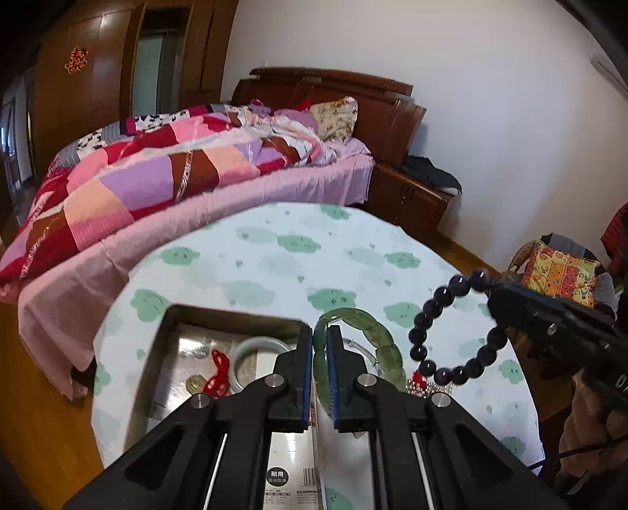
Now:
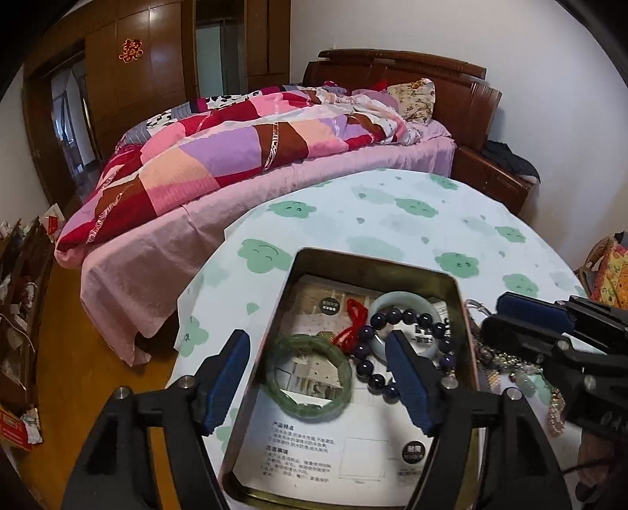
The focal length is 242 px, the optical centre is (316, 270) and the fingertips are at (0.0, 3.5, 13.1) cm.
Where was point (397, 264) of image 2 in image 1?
[253, 315]
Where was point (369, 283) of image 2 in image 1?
[236, 328]
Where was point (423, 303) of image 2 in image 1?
[280, 345]
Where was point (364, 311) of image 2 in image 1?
[226, 359]
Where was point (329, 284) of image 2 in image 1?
[201, 331]
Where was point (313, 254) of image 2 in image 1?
[181, 308]
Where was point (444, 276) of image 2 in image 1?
[298, 321]
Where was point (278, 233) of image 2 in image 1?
[164, 282]
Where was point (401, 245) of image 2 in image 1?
[275, 287]
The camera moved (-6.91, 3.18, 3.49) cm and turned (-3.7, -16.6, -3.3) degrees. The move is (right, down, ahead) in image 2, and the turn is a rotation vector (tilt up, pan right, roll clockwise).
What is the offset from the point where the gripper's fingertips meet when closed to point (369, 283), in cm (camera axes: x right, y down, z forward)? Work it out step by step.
Same point in image 1: (236, 328)
Lens distortion: too large to triangulate
Depth by eye: about 22.7 cm
Right of the camera = (x - centre x) * depth / focal length = (369 - 316) * 22.7 / 242 = 5.0 cm
Down from the camera = (y - centre y) * depth / focal length = (283 - 270) * 22.7 / 242 = 1.2 cm
Offset = (right, down, depth) - fingertips = (5.0, 1.2, 22.7) - (0.0, 3.5, 13.1) = (5.0, -2.3, 9.6) cm
Between the fingers? no
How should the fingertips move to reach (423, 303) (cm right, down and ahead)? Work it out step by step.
Same point in image 1: (280, 345)
Lens distortion: too large to triangulate
Depth by eye: about 20.7 cm
Right of the camera: about 9.9 cm
Down from the camera: about 3.1 cm
Offset = (right, down, depth) - fingertips = (9.9, 3.1, 20.7) - (0.0, 3.5, 13.1) = (9.9, -0.4, 7.6) cm
Between the fingers? no
